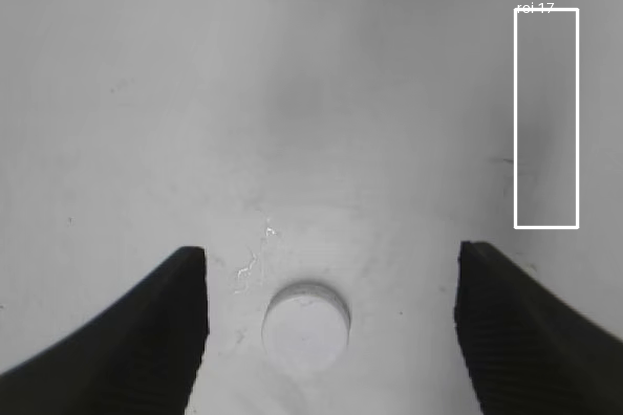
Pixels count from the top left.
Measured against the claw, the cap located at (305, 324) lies left.
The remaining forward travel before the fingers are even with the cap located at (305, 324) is 8.5 cm.
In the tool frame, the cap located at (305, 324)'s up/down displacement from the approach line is 8.5 cm down.
